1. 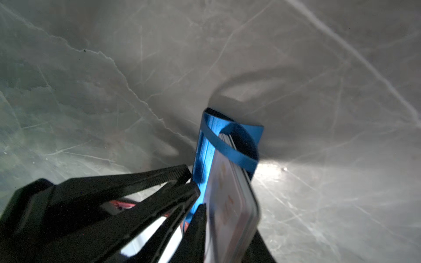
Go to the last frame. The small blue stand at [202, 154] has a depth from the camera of 0.111m.
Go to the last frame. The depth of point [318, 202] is 0.112m.
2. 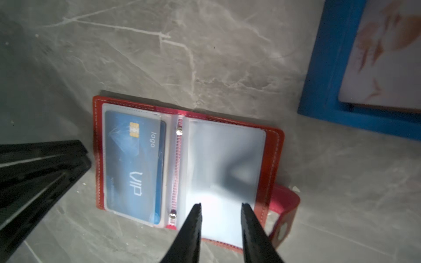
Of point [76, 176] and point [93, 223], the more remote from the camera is point [93, 223].
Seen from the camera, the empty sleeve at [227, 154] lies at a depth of 0.114m.
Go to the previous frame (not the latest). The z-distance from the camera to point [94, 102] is 0.145m.
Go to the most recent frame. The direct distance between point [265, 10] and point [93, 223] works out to 0.246m.
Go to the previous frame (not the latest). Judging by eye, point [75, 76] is 0.141m from the camera.
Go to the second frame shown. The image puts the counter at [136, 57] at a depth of 0.119m.
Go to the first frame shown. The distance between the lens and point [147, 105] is 0.128m.
